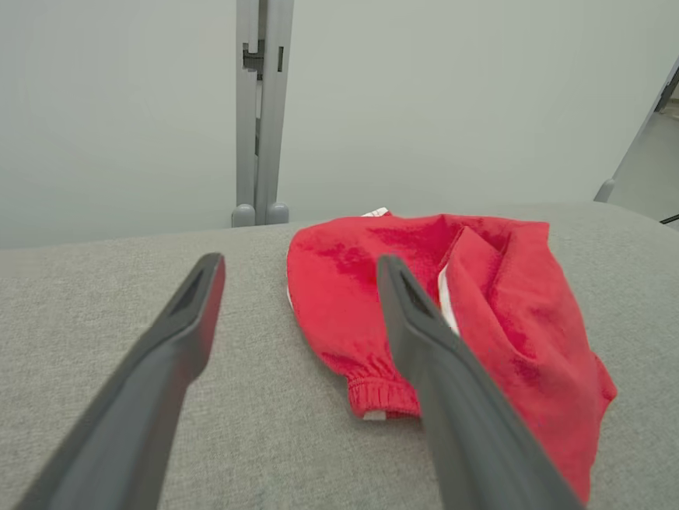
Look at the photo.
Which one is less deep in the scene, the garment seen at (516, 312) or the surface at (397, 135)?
The garment seen at (516, 312)
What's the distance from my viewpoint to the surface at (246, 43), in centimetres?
52.0 cm
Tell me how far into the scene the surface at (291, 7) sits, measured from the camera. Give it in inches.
20.4 in
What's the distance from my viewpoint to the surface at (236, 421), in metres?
0.203 m
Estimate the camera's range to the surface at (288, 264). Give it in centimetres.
29.4 cm
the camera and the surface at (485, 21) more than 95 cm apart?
No
